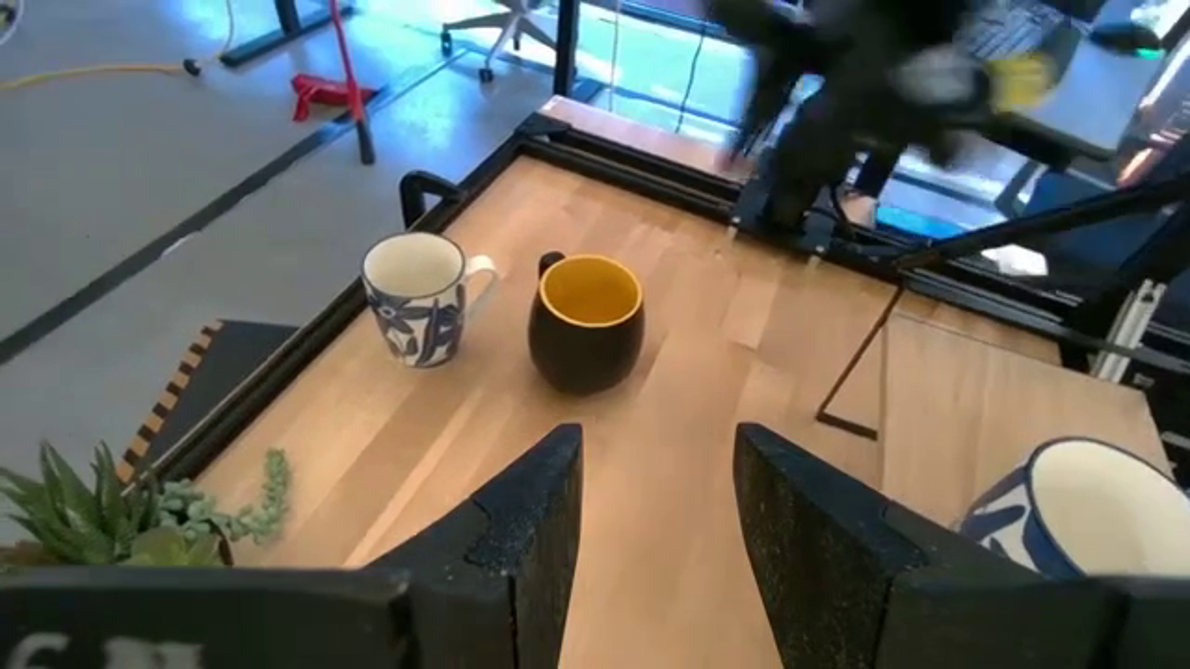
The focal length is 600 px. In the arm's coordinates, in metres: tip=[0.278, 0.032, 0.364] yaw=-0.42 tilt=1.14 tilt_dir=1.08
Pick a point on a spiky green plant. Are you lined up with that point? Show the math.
Spiky green plant: pixel (84, 521)
Spot straight below the gripper: below the picture
Offset right in the picture ≈ -0.272 m
Offset up in the picture ≈ 0.103 m
Picture right, in the arm's axes = (cos(yaw), sin(yaw)) = (cos(-0.42), sin(-0.42)) = (0.913, -0.408)
Picture up, in the arm's axes = (-sin(yaw), cos(yaw)) = (0.408, 0.913)
Move = offset right × picture right + offset up × picture up = -0.272 × (0.913, -0.408) + 0.103 × (0.408, 0.913) = (-0.206, 0.205) m
Goal = tip + move = (0.278, 0.032) + (-0.206, 0.205) = (0.072, 0.237) m
Length of the move = √((-0.206)² + 0.205²) = 0.291 m
Lined up (within 0.02 m)? 0.291 ≥ 0.02, so no
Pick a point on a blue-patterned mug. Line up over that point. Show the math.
Blue-patterned mug: pixel (1084, 513)
Spot straight below the gripper: below the picture
Offset right in the picture ≈ 0.227 m
Offset up in the picture ≈ 0.071 m
Picture right, in the arm's axes = (cos(yaw), sin(yaw)) = (cos(-0.42), sin(-0.42)) = (0.913, -0.408)
Picture up, in the arm's axes = (-sin(yaw), cos(yaw)) = (0.408, 0.913)
Move = offset right × picture right + offset up × picture up = 0.227 × (0.913, -0.408) + 0.071 × (0.408, 0.913) = (0.236, -0.028) m
Goal = tip + move = (0.278, 0.032) + (0.236, -0.028) = (0.514, 0.004) m
Length of the move = √(0.236² + (-0.028)²) = 0.238 m
Lined up before the move (within 0.02 m)? 0.238 ≥ 0.02, so no
